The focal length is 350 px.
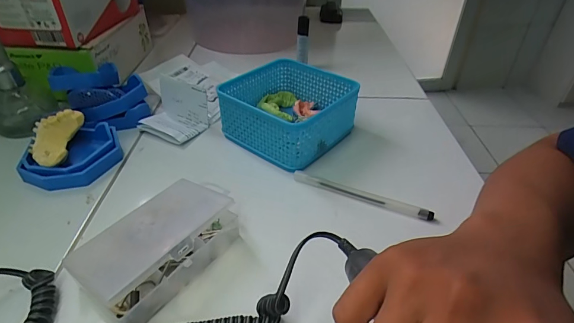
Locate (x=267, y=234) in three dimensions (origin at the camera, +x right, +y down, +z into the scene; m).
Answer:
(-0.018, 0.067, 0.318)

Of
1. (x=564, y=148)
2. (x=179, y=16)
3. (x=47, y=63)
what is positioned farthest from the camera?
(x=179, y=16)

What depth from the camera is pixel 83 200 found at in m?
0.348

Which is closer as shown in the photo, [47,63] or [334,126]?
[334,126]

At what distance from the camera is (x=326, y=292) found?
0.274 m

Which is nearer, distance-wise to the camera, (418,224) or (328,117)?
(418,224)

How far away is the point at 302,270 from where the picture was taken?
28.7 centimetres

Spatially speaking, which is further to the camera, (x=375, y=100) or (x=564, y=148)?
(x=375, y=100)

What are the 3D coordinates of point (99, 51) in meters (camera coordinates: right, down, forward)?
(-0.251, -0.147, 0.467)

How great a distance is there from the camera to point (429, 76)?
2.020 metres

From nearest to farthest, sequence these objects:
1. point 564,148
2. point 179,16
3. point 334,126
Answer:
point 564,148
point 334,126
point 179,16

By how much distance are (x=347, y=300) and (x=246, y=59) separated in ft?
1.776

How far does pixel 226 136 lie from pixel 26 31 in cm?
27.8

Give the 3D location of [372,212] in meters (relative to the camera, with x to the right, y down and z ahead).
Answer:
(0.084, 0.050, 0.340)

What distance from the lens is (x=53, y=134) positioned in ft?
1.230

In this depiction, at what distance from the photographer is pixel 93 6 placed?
45.6 cm

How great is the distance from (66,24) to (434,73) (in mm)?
2032

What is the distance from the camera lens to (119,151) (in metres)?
0.395

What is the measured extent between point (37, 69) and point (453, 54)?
2206 mm

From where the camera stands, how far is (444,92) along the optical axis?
2085mm

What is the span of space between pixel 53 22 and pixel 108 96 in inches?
4.33

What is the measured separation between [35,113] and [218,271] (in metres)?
0.338

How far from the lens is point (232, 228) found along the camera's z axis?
30.4 cm
